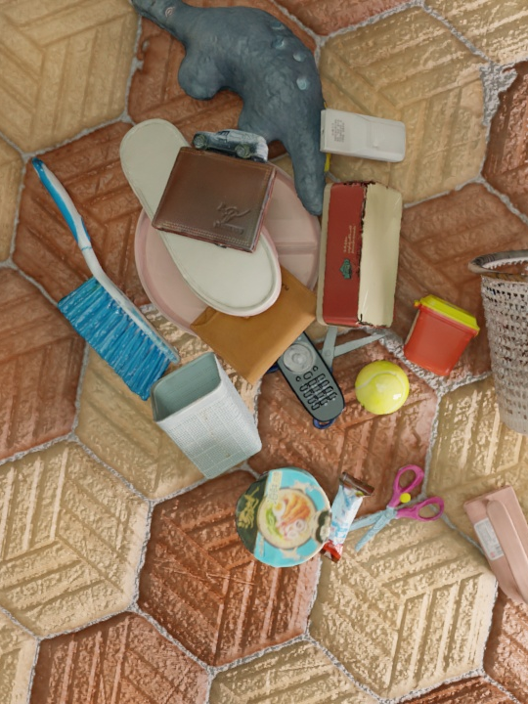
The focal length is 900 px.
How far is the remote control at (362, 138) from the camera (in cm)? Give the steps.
Edge pixels: (320, 129), (405, 142)
Real span across the line of sight ≈ 10.2 cm
Apparent span = √((405 - 320)² + (142 - 129)²) = 86 px
Depth = focal length × real span / apparent span = 900 × 10.2 / 86 = 106.7 cm
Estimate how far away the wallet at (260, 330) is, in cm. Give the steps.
Edge pixels: (295, 277), (219, 358)
Real span across the line of sight ≈ 13.2 cm
Apparent span = √((295 - 219)² + (358 - 277)²) = 111 px
Depth = focal length × real span / apparent span = 900 × 13.2 / 111 = 107.0 cm
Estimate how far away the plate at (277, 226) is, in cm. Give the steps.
Edge pixels: (138, 278), (318, 223)
Real span across the line of sight ≈ 23.0 cm
Apparent span = √((318 - 138)² + (278 - 223)²) = 188 px
Depth = focal length × real span / apparent span = 900 × 23.0 / 188 = 110.1 cm
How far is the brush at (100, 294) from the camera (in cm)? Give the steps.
Edge pixels: (32, 159), (171, 365)
Real span across the line of sight ≈ 30.3 cm
Apparent span = √((171 - 32)² + (365 - 159)²) = 249 px
Depth = focal length × real span / apparent span = 900 × 30.3 / 249 = 109.5 cm
